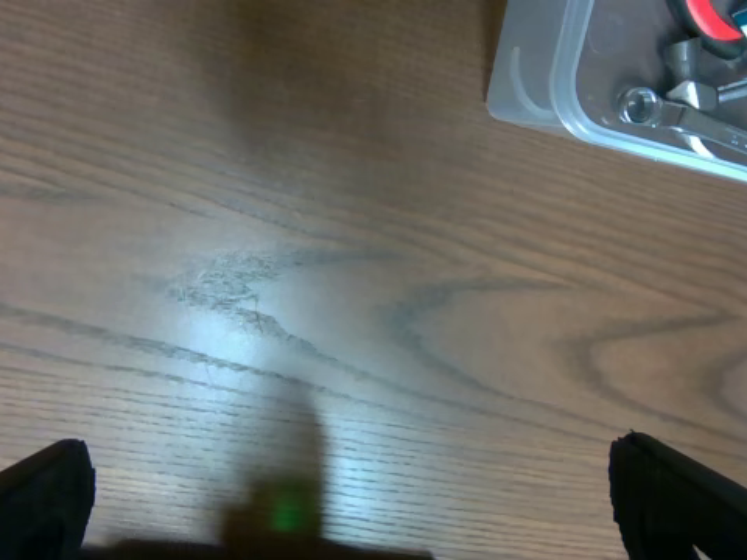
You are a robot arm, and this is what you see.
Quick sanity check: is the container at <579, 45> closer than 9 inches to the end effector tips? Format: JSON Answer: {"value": true}
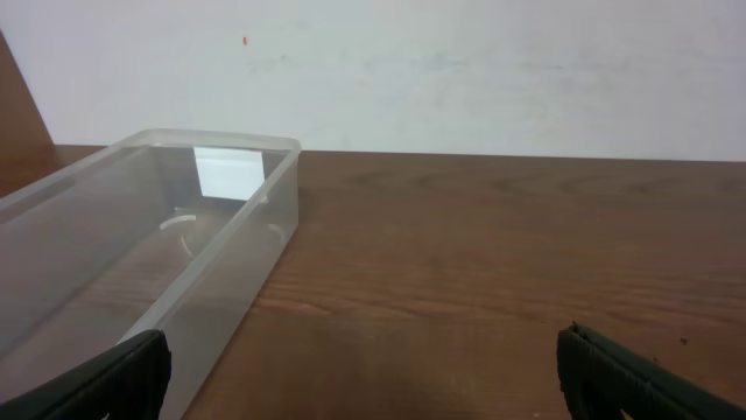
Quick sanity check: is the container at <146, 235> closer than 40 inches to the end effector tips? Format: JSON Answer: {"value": true}
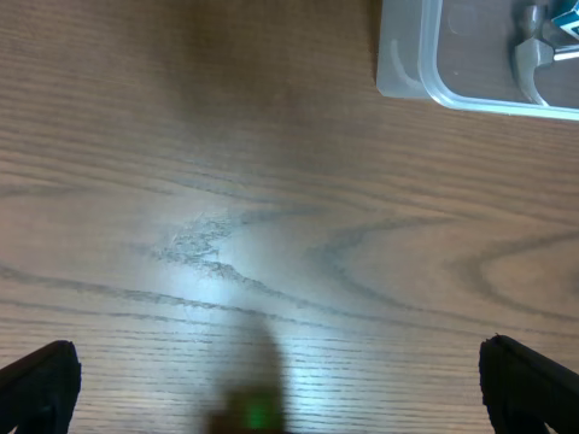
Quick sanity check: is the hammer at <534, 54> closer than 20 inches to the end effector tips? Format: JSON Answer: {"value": true}
